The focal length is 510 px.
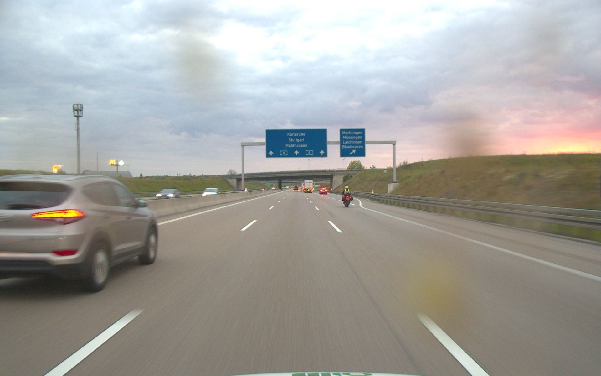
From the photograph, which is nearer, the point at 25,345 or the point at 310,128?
the point at 25,345

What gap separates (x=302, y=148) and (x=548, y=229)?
5723 cm

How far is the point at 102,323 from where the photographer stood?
561 cm

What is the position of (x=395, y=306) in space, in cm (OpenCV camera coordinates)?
(117, 150, 658)

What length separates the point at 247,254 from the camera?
1147cm

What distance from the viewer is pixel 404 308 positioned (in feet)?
21.2

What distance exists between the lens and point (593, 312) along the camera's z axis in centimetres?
637

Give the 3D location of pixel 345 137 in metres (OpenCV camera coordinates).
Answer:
(5.96, -6.74, 74.76)

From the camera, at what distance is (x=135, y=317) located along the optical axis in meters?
5.88

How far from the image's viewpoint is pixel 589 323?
5864 millimetres

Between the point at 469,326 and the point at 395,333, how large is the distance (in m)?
0.93

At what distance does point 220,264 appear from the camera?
9.90 metres

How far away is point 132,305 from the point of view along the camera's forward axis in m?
6.51

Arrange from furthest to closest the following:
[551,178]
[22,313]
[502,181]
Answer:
[502,181] → [551,178] → [22,313]

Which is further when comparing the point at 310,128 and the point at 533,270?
the point at 310,128

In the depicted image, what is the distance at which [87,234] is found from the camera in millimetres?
6771

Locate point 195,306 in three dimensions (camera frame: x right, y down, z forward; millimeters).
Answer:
(-1421, 1494, 6534)

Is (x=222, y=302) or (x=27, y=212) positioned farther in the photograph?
(x=222, y=302)

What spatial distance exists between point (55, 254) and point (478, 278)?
6.59m

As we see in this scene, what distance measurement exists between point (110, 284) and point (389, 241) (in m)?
8.86

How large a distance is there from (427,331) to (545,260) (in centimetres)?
691

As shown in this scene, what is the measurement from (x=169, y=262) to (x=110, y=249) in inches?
102

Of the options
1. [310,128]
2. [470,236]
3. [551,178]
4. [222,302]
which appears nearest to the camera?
[222,302]
